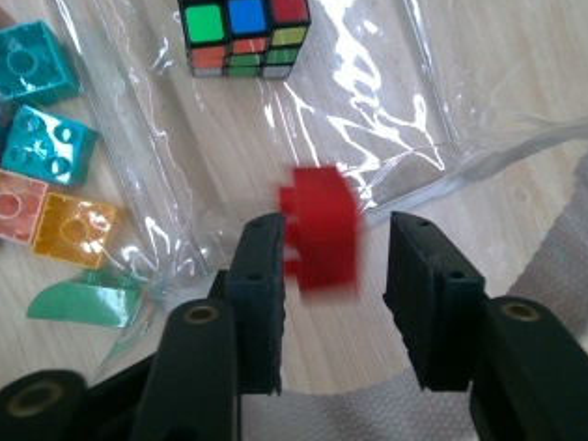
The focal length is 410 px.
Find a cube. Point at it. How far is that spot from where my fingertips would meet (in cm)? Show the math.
Where the fingertips would meet: pixel (336, 240), depth ≈ 11.2 cm
Cube: pixel (49, 141), depth ≈ 19.7 cm
Forward = object depth - fingertip depth = 19.7 - 11.2 = 8.5 cm
Right of the fingertips ≈ -13.3 cm
Down from the fingertips ≈ -4.3 cm
Total distance = √(forward² + right² + down²) = √(8.5² + (-13.3)² + (-4.3)²) = 16.4 cm
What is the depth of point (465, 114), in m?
0.26
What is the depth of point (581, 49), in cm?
27.2
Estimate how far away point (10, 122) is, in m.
0.20
